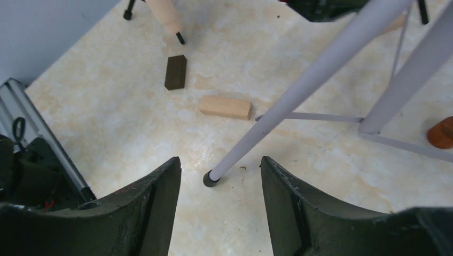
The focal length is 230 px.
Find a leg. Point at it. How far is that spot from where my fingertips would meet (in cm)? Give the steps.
Where the fingertips would meet: at (220, 161), depth ≈ 14.9 cm
Leg: at (433, 52), depth ≈ 13.8 cm
Ahead = object depth − fingertip depth = 13.8 − 14.9 = -1.1 cm
Right of the fingertips ≈ 12.9 cm
Down from the fingertips ≈ -6.8 cm
Straight-line distance = √(ahead² + right² + down²) = √((-1.1)² + 12.9² + (-6.8)²) = 14.6 cm
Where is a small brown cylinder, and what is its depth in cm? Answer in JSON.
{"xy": [439, 134], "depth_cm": 24.8}
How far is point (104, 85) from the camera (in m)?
0.432
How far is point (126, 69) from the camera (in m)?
0.433
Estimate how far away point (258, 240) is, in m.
0.272
